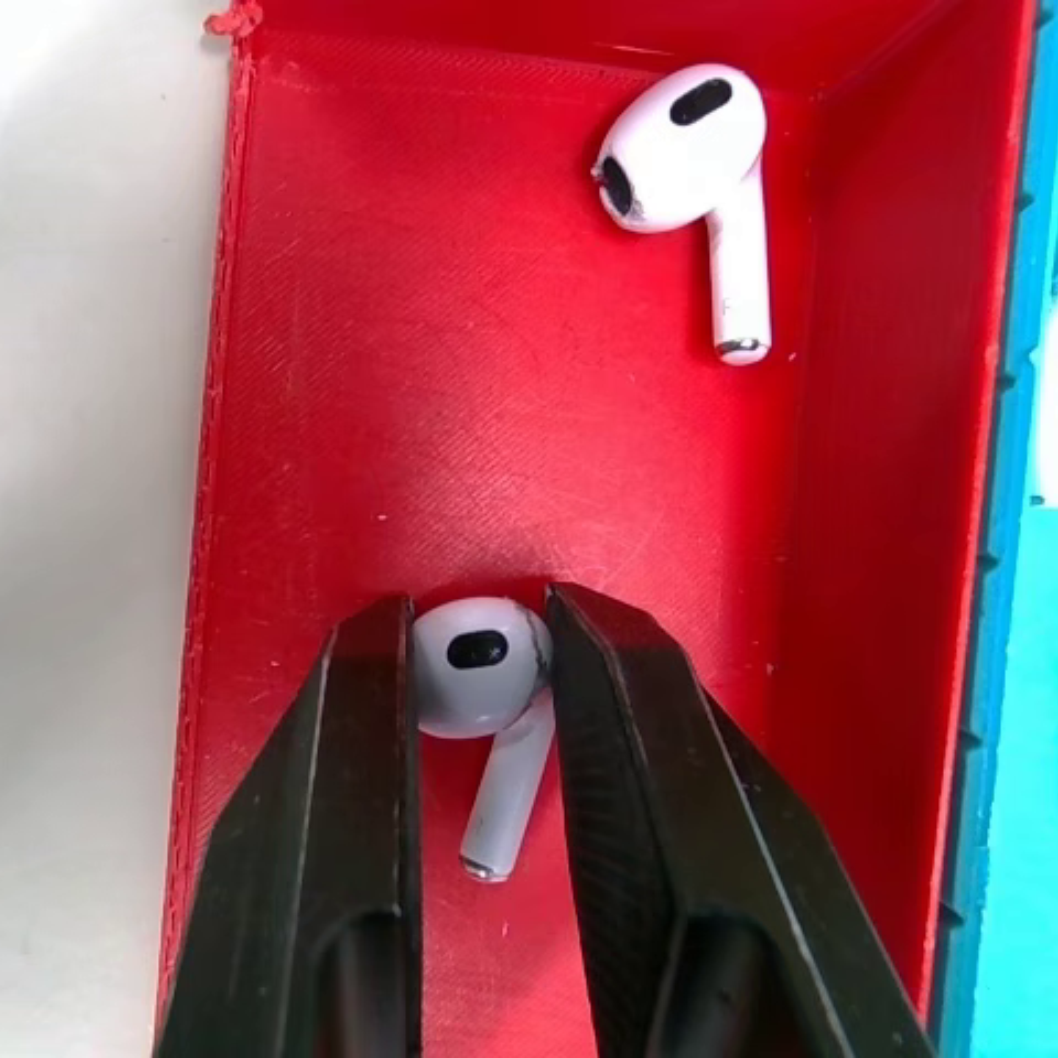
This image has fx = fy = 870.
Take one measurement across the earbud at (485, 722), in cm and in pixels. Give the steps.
Actual size ≈ 3.4 cm
Endpoints: (479, 597), (494, 879)
Size in the image = √((494 − 479)² + (879 − 597)²) = 282 px
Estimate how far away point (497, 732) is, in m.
0.10
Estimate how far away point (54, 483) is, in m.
0.11
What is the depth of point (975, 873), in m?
0.09
